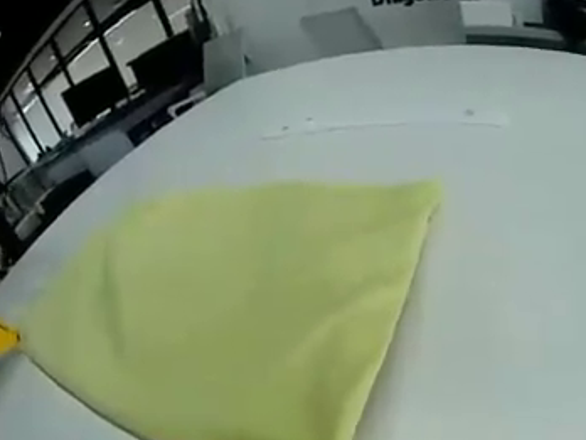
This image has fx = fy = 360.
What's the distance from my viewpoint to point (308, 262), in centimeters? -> 20.3 cm.
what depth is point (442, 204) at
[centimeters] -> 22.7 cm.
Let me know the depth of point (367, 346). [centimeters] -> 14.2 cm.
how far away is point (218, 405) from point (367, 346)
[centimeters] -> 7.3 cm.
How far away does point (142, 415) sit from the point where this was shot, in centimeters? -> 15.3 cm.
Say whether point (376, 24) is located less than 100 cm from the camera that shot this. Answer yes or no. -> No.
